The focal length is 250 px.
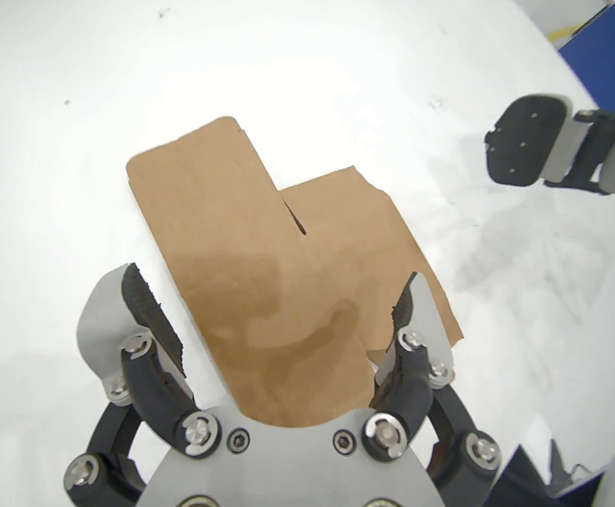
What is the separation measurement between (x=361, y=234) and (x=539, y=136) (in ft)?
0.41

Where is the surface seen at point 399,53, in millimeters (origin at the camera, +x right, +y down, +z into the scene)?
(98, -214, 275)

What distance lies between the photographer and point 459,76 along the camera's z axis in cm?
30.0

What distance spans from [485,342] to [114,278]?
25.4cm

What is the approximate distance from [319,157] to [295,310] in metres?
0.12

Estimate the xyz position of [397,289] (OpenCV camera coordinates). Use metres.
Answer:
(0.063, 0.025, 0.178)

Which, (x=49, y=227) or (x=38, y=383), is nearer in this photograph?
(x=38, y=383)

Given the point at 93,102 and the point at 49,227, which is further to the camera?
the point at 93,102

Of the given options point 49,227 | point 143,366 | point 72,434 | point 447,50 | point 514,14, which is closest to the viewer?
point 143,366

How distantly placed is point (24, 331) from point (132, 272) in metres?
0.09

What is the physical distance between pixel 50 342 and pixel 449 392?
18.3 centimetres

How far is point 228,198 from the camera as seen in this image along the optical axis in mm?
161

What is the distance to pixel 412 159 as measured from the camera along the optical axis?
235 mm

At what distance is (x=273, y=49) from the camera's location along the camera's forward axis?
8.64 inches

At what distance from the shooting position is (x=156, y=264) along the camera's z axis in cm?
14.1

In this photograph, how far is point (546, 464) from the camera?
0.20 m

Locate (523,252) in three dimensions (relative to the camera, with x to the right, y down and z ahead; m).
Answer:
(0.213, -0.002, 0.252)

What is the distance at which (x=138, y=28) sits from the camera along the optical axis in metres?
0.18

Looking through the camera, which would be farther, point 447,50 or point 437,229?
point 447,50

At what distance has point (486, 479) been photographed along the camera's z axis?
6.0cm

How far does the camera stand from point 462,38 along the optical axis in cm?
32.9

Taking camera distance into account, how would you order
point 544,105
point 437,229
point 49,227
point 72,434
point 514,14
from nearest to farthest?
point 72,434 < point 49,227 < point 544,105 < point 437,229 < point 514,14

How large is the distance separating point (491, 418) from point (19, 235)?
341 millimetres
